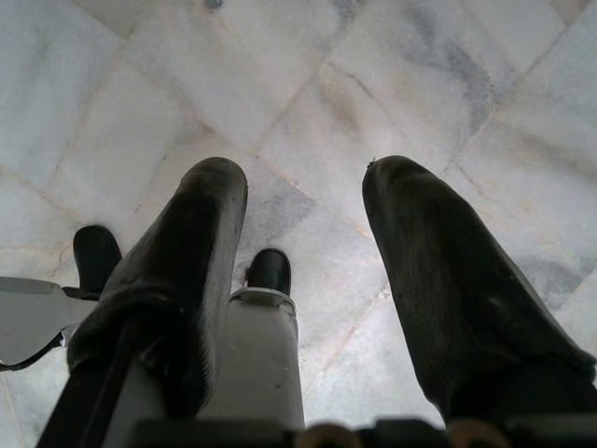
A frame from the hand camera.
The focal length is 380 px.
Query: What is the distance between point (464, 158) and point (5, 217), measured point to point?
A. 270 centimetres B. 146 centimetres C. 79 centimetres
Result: C.
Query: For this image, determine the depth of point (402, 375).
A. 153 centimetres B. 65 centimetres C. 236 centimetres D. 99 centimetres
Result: B.
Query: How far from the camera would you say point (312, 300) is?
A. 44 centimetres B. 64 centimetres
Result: B.
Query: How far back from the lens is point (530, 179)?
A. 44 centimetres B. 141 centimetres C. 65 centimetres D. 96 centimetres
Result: C.
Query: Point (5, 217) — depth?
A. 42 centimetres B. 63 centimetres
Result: B.
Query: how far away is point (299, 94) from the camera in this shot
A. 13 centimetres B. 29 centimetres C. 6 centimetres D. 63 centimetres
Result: D.
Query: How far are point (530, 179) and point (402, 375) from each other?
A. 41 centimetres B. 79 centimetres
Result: A.
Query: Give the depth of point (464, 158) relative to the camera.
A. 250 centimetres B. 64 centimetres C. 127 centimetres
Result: B.
